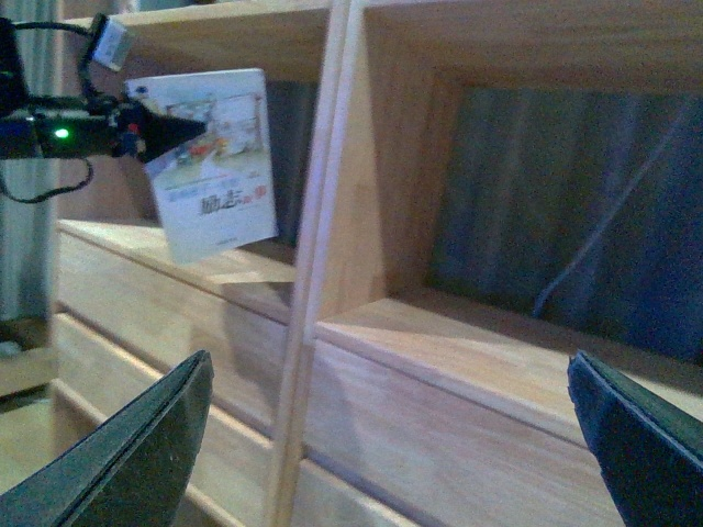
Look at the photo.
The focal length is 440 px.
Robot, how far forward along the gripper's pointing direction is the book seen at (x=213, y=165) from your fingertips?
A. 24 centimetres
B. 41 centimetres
B.
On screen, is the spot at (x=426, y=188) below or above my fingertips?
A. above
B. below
A.
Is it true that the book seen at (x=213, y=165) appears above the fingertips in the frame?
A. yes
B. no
A.
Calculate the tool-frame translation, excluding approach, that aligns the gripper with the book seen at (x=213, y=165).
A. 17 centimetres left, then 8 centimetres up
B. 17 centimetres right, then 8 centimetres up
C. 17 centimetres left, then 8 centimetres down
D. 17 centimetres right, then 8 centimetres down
C.
